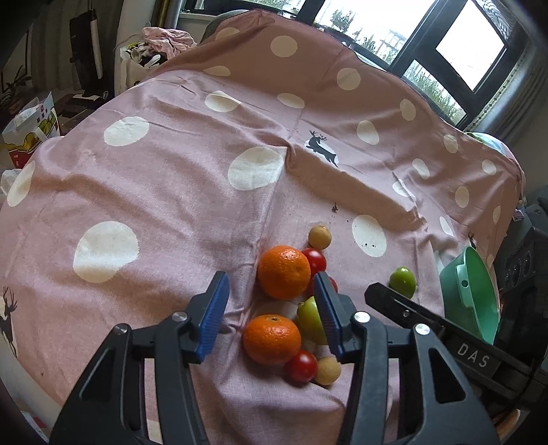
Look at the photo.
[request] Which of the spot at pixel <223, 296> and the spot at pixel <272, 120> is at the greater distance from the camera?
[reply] That would be the spot at pixel <272, 120>.
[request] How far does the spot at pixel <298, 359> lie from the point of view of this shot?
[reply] Roughly 13.8 cm from the viewpoint.
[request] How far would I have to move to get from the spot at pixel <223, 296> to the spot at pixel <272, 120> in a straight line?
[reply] Approximately 29.5 cm.
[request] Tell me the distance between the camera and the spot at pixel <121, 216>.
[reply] The spot at pixel <121, 216> sits about 16.6 cm away.
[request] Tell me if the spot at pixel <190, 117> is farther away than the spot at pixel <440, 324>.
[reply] Yes
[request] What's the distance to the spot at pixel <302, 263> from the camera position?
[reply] The spot at pixel <302, 263> sits about 16.9 cm away.
